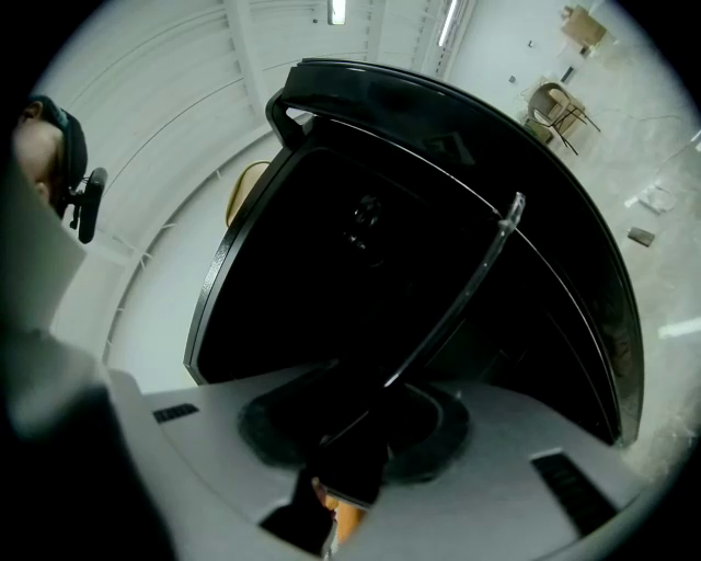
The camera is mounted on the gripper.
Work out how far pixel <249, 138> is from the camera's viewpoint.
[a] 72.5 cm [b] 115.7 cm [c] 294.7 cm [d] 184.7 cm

b

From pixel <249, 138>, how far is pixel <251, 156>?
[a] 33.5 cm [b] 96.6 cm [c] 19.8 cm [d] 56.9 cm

c

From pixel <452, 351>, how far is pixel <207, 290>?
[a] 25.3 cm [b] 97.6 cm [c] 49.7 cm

c

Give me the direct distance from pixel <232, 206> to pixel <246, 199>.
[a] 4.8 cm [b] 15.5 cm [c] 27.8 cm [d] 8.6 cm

a

